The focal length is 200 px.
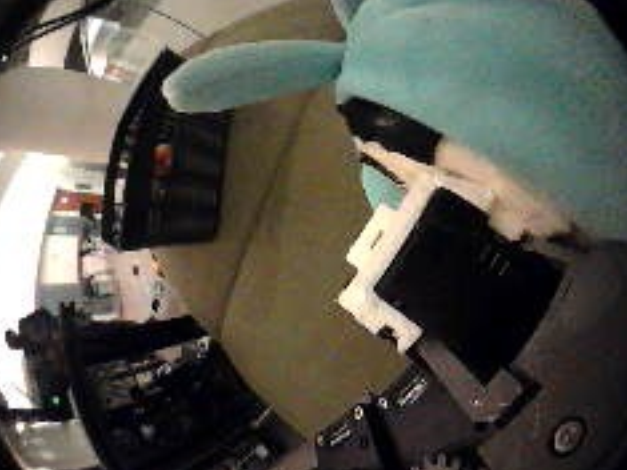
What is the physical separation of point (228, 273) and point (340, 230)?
0.19m

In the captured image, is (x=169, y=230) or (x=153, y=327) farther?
(x=153, y=327)

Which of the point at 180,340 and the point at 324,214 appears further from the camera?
the point at 180,340

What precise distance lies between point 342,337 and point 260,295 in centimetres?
12.1

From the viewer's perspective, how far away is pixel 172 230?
8.79 inches

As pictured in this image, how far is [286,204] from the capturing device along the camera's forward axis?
0.24 metres

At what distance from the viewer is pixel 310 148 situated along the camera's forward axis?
22.6cm

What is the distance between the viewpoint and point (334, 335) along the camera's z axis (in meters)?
0.19

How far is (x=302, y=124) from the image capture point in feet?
0.77

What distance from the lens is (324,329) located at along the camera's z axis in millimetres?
201

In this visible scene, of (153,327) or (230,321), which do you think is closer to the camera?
(230,321)

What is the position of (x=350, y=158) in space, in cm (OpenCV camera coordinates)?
(3.8, -7.9, 20.0)

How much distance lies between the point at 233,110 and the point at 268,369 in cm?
40.6

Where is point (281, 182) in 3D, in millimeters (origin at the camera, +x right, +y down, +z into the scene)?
(-39, -64, 243)

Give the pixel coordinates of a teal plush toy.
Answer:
(521, 81)

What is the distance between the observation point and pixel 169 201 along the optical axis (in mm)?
213

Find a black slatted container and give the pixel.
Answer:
(180,188)

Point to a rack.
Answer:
(161, 401)

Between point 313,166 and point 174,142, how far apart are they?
178mm

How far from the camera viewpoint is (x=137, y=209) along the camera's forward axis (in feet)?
0.57
